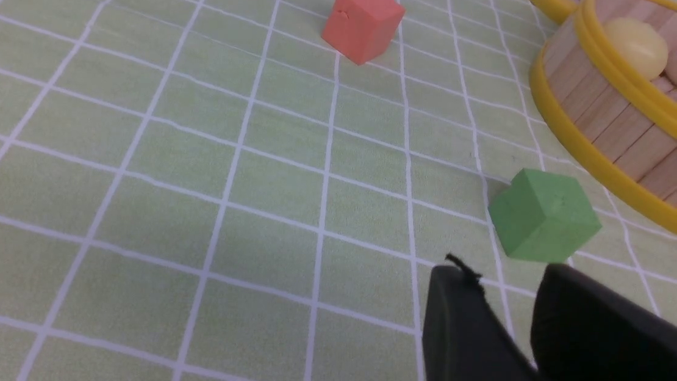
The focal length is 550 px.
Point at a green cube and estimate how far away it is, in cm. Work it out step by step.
Pixel: (543, 215)
Opposite edges: (504, 249), (578, 184)
Span in pixels = √((578 - 504)² + (249 - 184)²) = 98 px
Real span ≈ 5.2 cm
Distance from the camera = focal length × real span / span in pixels = 550 × 5.2 / 98 = 29.2 cm
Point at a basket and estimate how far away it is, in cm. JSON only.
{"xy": [607, 111], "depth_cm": 35.5}
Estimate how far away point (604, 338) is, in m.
0.093
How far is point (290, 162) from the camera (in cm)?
28.5
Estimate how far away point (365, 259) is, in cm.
25.8
